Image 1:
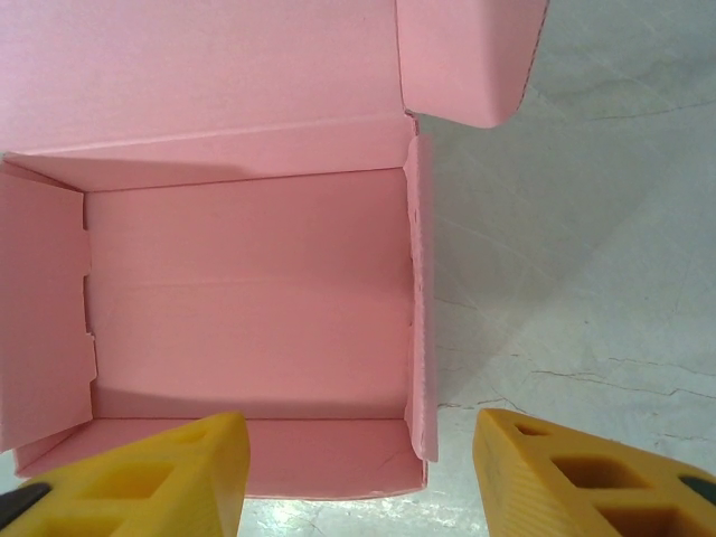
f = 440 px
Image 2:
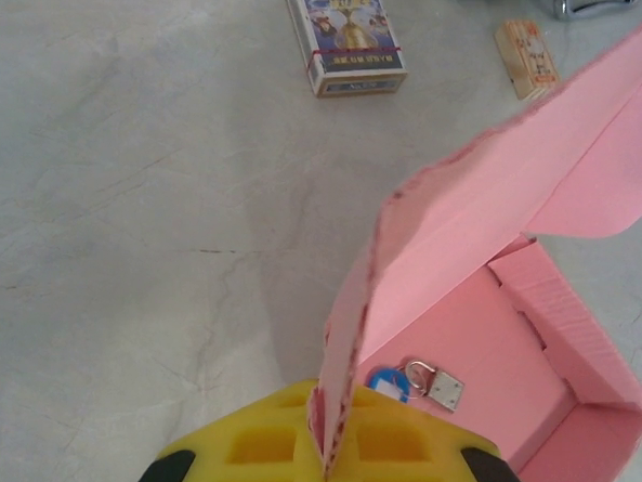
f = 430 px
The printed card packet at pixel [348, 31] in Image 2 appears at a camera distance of 0.267 meters.
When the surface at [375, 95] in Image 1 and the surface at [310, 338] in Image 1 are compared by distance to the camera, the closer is the surface at [375, 95] in Image 1.
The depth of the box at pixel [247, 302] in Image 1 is 0.183 meters.
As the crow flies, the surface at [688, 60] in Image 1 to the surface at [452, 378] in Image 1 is 0.146 meters.
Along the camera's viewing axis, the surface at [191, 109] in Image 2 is 0.244 meters out.
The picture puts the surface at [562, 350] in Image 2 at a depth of 0.243 meters.
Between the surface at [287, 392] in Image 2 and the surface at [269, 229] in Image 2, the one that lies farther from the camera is the surface at [269, 229] in Image 2.
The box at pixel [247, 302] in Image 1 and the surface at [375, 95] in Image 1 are 0.099 meters apart.
